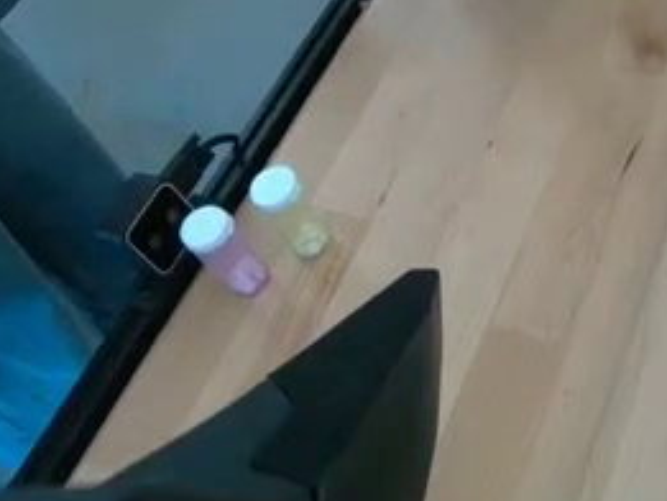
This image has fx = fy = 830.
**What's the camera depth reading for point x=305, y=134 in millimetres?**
About 574 millimetres.

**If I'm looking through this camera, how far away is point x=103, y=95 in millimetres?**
About 2059 millimetres.

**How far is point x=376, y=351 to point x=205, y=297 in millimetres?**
About 457 millimetres.

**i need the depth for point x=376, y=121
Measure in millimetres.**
About 557 millimetres.

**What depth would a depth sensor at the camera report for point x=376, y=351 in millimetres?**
About 82 millimetres.

